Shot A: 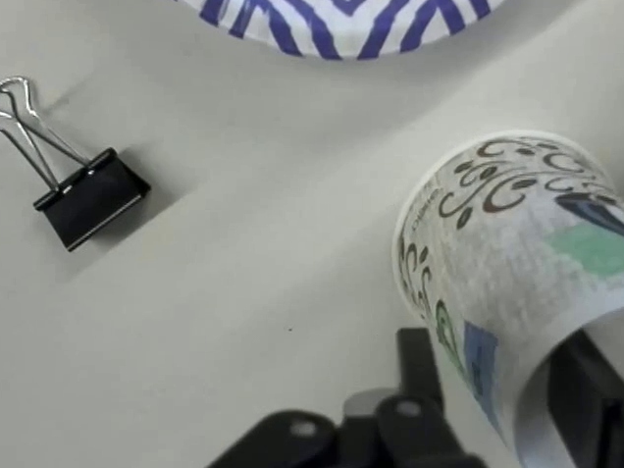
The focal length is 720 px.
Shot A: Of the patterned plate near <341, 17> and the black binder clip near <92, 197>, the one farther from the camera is the black binder clip.
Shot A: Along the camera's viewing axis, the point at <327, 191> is 261 mm out.
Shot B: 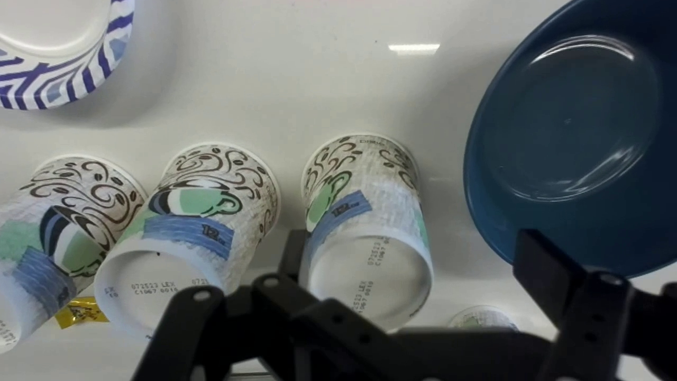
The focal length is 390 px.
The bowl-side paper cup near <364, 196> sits 202 mm from the camera.
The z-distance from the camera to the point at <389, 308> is 197 mm.
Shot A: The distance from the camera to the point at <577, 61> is 248 mm.
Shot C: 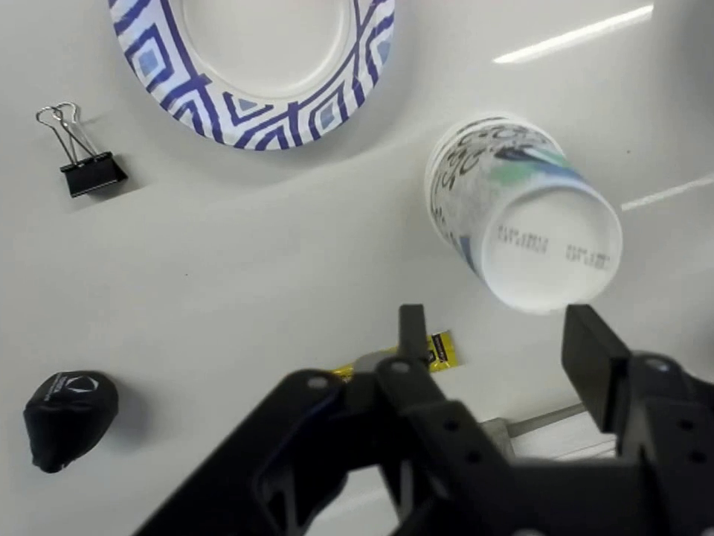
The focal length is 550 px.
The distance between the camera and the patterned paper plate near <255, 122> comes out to 328 mm.
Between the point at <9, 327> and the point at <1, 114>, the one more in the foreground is the point at <1, 114>.
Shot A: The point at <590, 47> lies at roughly 246 mm from the camera.
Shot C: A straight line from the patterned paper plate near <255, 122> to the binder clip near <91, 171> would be 114 mm long.
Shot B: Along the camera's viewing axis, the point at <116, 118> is 267 mm out.
